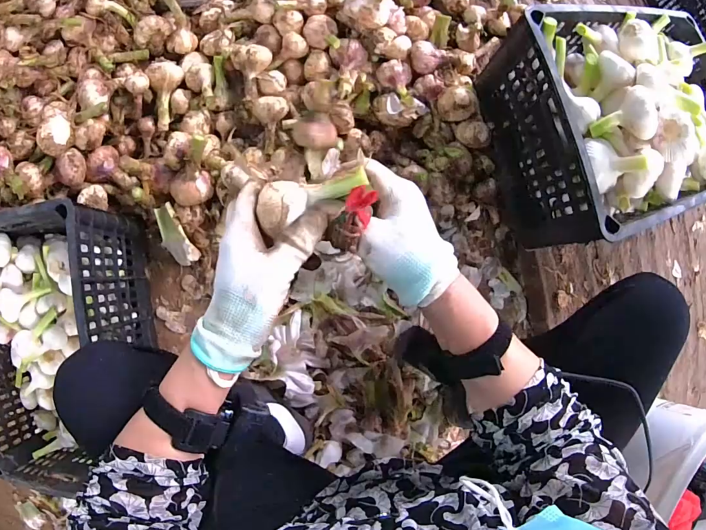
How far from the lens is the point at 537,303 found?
63.3 cm

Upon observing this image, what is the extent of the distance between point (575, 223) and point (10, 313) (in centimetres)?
82.1

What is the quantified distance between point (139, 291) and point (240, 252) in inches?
17.18

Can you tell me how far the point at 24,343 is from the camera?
1.438ft

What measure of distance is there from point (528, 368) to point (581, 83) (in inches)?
15.34

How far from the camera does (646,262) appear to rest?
0.61 m

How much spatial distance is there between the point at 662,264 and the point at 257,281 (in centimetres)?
75.7

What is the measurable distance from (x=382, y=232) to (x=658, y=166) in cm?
35.7

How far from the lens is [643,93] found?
33.6cm

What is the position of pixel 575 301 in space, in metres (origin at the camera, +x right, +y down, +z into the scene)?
(0.385, 0.070, 0.608)

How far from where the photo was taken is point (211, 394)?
0.883ft

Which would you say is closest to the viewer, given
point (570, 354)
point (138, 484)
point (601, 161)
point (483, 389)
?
point (138, 484)

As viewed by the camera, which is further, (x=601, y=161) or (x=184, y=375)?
(x=601, y=161)

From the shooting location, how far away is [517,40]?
43.2cm

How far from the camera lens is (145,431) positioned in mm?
256

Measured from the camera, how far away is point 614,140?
0.40 m

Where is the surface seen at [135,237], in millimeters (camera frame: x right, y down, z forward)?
(-370, -41, 609)

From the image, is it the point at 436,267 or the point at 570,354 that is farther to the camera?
the point at 570,354

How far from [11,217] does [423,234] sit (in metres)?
0.56

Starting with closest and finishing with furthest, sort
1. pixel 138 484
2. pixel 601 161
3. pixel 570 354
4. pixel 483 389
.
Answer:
pixel 138 484, pixel 483 389, pixel 601 161, pixel 570 354

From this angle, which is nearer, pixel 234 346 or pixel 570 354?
pixel 234 346

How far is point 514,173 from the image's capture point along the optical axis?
58.7cm

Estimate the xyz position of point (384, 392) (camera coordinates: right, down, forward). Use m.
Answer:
(0.054, 0.207, 0.622)
